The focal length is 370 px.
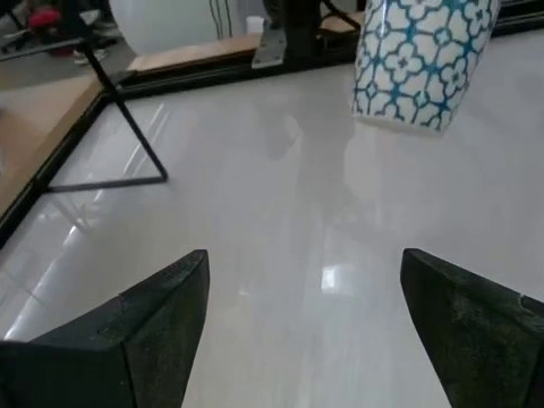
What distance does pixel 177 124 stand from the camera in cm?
56.2

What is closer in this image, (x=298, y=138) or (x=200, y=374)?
(x=200, y=374)

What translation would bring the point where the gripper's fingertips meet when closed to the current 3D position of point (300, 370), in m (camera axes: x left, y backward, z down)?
(-0.011, -0.161, 0.103)

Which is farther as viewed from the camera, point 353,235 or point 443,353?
point 353,235

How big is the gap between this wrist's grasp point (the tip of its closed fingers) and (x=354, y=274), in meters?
0.22

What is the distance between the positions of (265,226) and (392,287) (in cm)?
13.9

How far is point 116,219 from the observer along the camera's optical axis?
44.6 centimetres

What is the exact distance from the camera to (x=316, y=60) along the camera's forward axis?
562 mm

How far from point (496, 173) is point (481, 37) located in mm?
163

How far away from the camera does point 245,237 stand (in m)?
0.37

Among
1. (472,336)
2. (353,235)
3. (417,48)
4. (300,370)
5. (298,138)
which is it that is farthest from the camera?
(298,138)

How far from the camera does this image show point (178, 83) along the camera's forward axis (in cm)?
63.3

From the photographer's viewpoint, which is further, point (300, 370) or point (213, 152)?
point (213, 152)

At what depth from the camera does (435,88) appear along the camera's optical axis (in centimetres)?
22.6

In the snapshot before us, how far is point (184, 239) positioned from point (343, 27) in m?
0.43

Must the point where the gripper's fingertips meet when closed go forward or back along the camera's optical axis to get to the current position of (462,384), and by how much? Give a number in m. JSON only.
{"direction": "back", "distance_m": 0.031}

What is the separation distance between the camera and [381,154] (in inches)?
15.88

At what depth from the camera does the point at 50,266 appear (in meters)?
0.42

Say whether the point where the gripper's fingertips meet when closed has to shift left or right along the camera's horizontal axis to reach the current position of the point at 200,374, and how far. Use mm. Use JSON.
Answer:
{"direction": "left", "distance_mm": 67}

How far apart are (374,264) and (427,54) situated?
170 millimetres

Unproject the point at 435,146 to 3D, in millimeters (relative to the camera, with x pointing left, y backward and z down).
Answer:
(-175, -390, -61)

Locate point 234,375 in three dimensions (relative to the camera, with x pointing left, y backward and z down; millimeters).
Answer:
(29, -281, 132)

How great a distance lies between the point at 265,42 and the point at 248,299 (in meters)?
0.47

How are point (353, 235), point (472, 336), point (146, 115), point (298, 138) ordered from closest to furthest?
point (472, 336)
point (353, 235)
point (298, 138)
point (146, 115)

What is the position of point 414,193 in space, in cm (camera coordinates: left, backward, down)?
(-13.8, -35.6, -1.0)

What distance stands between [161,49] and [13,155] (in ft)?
2.88

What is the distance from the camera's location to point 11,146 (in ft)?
0.99
